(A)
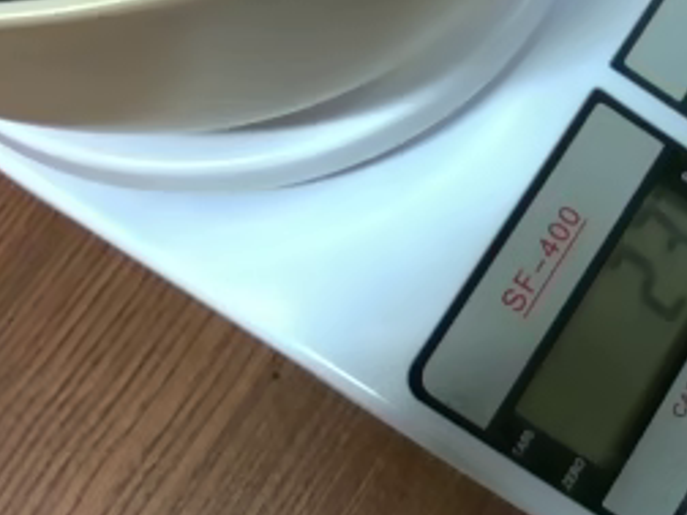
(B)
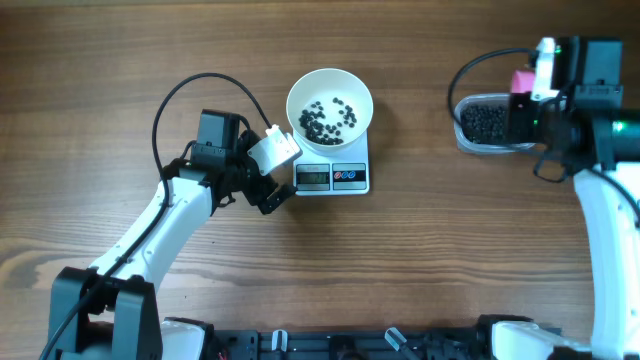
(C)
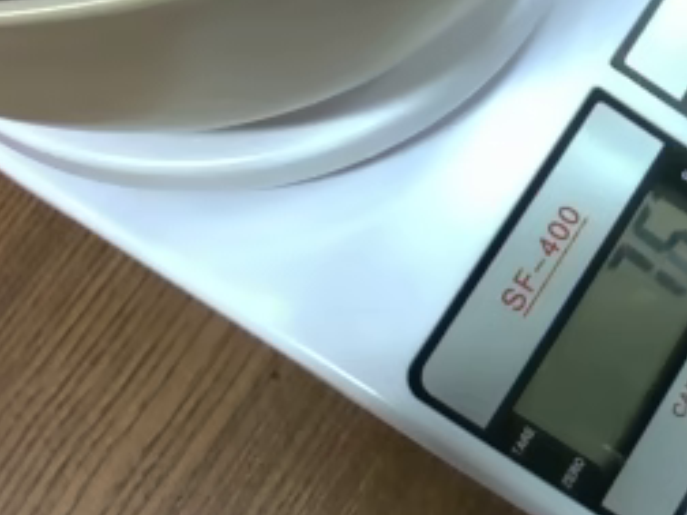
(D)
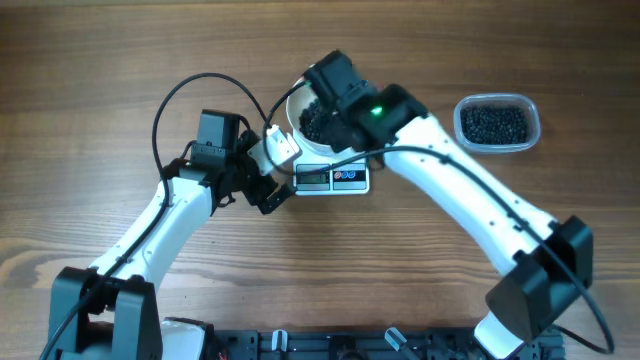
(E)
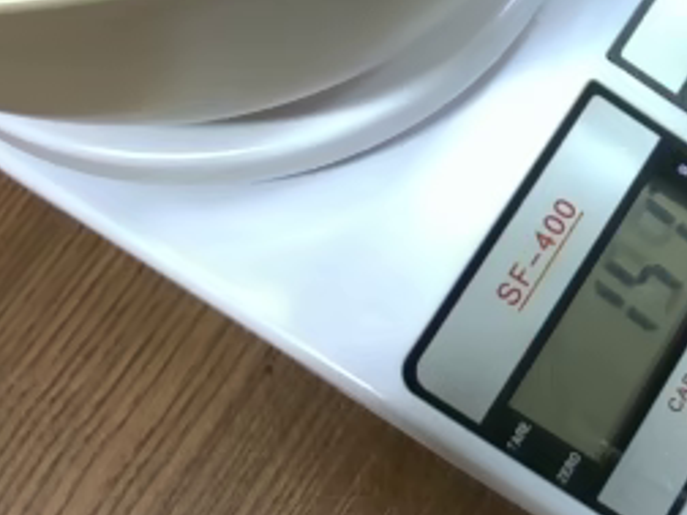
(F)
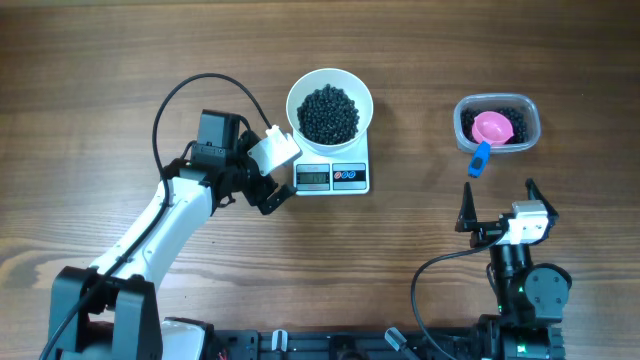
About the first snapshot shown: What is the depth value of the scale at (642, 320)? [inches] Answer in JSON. {"answer_in": 6.2}
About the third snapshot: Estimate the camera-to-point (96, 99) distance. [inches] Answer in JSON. {"answer_in": 4.5}
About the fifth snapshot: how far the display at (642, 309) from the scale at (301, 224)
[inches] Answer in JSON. {"answer_in": 2.5}
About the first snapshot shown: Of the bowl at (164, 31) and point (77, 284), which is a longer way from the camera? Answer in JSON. {"answer": "point (77, 284)"}
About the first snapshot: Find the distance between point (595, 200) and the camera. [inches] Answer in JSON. {"answer_in": 6.4}
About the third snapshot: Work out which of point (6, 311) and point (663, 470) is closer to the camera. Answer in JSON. {"answer": "point (663, 470)"}
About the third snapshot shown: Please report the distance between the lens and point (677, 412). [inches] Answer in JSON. {"answer_in": 6.0}
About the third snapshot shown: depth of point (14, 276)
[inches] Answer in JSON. {"answer_in": 7.9}
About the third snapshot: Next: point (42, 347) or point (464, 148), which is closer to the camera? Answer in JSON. {"answer": "point (464, 148)"}
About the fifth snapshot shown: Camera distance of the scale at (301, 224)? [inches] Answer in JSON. {"answer_in": 6.5}
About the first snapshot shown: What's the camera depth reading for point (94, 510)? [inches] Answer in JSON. {"answer_in": 7.2}
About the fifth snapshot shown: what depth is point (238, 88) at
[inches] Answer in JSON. {"answer_in": 4.9}
